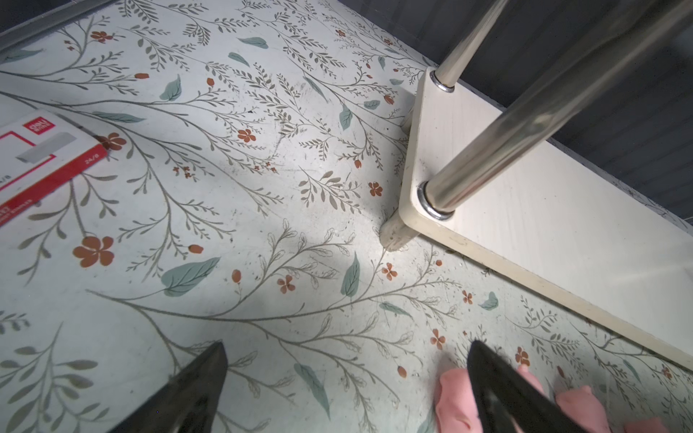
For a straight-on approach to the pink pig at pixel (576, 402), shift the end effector 0.190 metres right and 0.130 metres down.
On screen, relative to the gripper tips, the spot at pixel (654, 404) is lower.
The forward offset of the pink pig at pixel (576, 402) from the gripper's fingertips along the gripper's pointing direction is 0.051 metres.
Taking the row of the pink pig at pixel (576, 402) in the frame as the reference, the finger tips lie above it.
